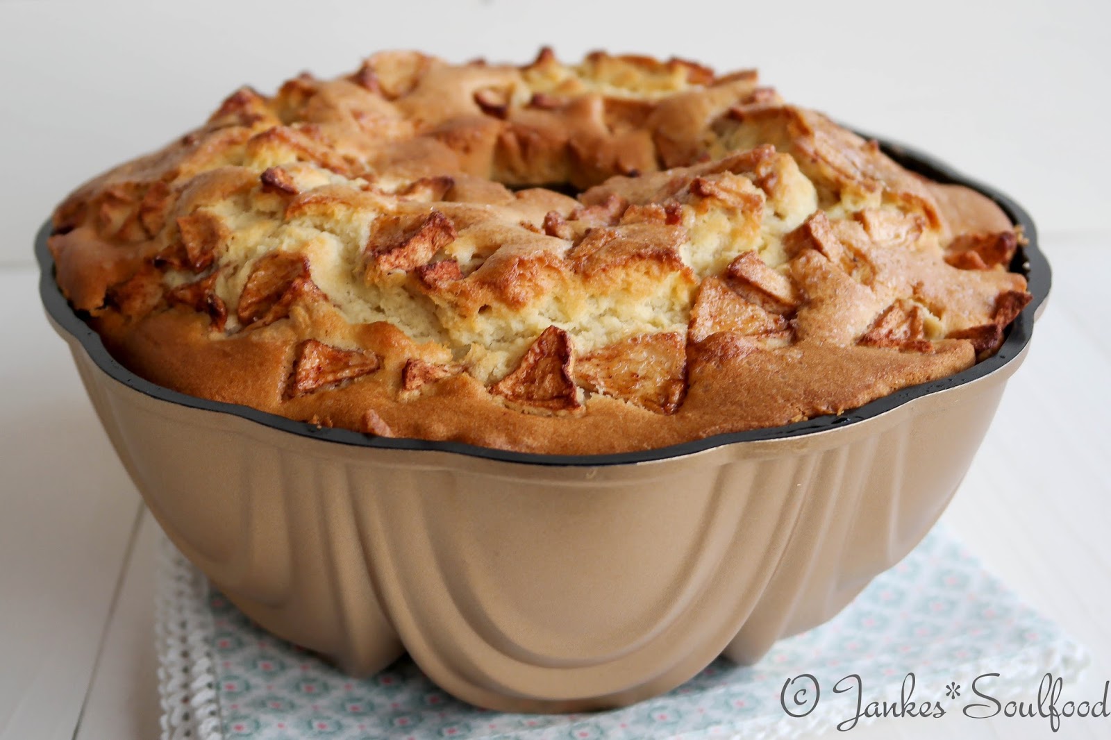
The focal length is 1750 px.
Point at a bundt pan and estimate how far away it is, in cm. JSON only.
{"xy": [549, 525], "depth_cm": 42.0}
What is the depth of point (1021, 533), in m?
0.574
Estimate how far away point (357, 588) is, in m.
0.455
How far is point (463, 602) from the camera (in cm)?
44.4
